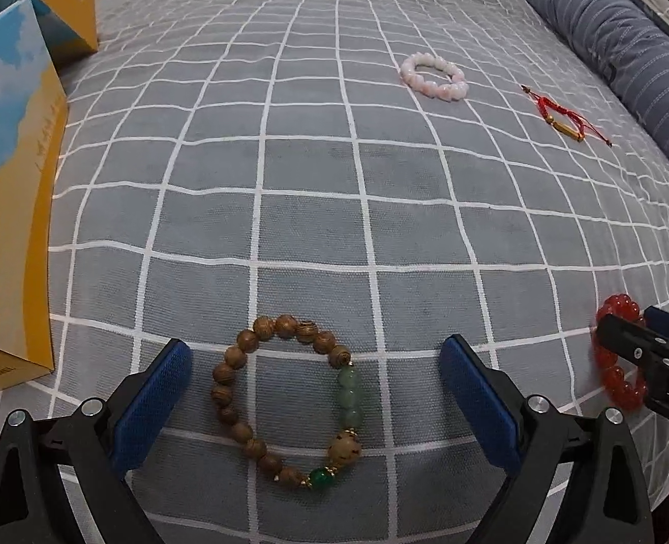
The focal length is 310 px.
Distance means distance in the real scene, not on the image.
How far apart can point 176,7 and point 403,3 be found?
1.216 ft

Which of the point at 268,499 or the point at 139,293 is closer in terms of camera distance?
the point at 268,499

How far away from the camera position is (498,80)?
242 mm

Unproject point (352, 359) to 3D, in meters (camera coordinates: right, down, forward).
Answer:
(0.007, 0.033, 0.115)

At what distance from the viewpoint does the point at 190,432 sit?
3.76 inches

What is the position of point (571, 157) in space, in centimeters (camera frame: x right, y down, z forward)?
(20.4, -9.3, 19.5)

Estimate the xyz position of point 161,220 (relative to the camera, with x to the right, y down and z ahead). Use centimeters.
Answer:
(-8.0, -2.3, 12.8)

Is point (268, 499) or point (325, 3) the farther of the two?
point (325, 3)

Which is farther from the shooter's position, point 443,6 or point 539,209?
point 443,6

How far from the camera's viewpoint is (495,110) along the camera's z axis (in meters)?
0.20

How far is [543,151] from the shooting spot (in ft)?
0.62

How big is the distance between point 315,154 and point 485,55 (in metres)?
0.31

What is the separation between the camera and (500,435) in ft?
0.22

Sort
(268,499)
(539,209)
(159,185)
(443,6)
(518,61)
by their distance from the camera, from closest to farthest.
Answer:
(268,499) < (159,185) < (539,209) < (518,61) < (443,6)

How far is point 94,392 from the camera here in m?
0.09

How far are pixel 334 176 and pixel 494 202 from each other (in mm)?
90

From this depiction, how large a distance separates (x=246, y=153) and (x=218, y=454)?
14.1 cm

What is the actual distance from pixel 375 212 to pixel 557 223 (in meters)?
0.12

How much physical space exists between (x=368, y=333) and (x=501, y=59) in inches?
15.43

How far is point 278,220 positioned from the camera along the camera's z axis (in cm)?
13.7

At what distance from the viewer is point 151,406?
74 mm

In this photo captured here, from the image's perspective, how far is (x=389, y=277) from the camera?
0.13 meters

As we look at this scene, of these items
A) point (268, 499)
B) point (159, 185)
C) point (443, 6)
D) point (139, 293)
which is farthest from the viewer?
point (443, 6)
